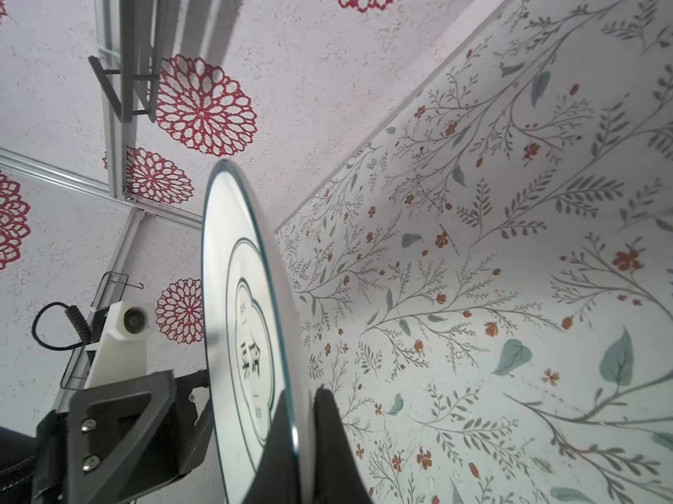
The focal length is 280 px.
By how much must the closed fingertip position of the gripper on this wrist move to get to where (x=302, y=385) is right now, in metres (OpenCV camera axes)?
(0.000, -0.016, -0.020)

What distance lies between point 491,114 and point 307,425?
0.353 metres

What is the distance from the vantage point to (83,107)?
1.617ft

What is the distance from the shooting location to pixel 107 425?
161 millimetres

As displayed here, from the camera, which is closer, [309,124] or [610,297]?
[610,297]

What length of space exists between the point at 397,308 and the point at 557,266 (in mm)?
162

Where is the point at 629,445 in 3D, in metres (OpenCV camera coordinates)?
(0.171, 0.107, 0.188)

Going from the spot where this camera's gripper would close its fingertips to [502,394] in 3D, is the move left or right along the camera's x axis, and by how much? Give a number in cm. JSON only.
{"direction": "right", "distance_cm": 14.2}

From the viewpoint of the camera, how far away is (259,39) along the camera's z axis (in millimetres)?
409

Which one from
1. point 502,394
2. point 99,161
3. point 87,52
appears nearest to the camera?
point 502,394

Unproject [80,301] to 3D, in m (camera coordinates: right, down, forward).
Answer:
(-0.609, 0.111, 0.609)

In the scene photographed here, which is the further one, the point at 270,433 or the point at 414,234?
the point at 414,234

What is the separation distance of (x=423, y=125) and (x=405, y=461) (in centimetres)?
38.3

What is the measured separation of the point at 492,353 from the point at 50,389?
81.3 centimetres

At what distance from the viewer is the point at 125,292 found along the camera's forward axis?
66.8 centimetres

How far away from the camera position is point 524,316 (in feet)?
0.810

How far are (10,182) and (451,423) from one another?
983mm

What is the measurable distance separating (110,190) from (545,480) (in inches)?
35.37

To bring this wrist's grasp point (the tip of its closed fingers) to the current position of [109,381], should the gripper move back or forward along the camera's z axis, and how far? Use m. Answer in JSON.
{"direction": "forward", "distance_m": 0.080}

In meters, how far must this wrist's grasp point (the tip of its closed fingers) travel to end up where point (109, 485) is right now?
0.145

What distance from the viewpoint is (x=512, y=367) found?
0.245 metres

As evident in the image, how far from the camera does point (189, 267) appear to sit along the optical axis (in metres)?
0.786

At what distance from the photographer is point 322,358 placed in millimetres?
456

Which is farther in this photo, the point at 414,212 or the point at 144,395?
the point at 414,212

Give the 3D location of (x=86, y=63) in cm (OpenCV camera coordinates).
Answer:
(-41.9, -29.4, 42.3)

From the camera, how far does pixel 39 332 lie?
558 mm

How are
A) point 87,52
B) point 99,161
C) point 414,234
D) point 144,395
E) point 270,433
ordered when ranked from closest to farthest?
point 270,433 → point 144,395 → point 414,234 → point 87,52 → point 99,161
